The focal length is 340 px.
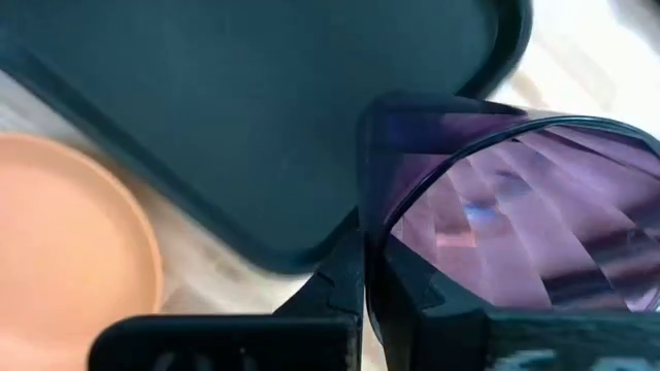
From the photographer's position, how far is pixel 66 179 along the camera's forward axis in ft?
1.047

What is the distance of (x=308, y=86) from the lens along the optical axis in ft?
1.024

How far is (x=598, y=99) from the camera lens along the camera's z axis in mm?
324

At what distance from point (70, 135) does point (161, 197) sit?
0.330ft

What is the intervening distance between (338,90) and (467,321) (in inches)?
11.54

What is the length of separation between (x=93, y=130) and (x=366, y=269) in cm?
31.5

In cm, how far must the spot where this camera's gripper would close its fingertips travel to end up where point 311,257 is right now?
23.0

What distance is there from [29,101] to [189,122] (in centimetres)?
14.7

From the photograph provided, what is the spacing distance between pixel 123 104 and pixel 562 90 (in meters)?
0.419

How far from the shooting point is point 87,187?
32.1cm

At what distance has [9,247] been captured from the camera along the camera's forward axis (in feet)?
1.073

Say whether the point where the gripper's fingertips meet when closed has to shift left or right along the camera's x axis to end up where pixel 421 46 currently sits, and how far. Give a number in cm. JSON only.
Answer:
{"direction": "right", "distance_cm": 7.0}

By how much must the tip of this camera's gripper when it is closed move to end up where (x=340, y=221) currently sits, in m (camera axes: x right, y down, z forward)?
(-0.005, 0.015, 0.224)

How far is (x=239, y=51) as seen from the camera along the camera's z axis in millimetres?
305

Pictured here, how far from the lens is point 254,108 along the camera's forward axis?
1.028ft

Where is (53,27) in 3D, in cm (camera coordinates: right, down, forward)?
(-25.2, -14.3, 29.6)

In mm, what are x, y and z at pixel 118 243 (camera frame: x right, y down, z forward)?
(-217, 56, 331)

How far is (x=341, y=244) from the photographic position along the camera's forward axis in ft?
0.302

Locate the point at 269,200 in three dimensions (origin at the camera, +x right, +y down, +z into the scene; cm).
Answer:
(-6.4, 1.3, 32.7)

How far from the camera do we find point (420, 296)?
0.064m

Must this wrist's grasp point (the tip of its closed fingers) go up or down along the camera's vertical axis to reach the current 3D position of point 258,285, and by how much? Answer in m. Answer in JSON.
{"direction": "down", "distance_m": 0.083}

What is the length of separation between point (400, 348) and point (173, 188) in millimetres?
295

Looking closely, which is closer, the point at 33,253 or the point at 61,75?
the point at 61,75
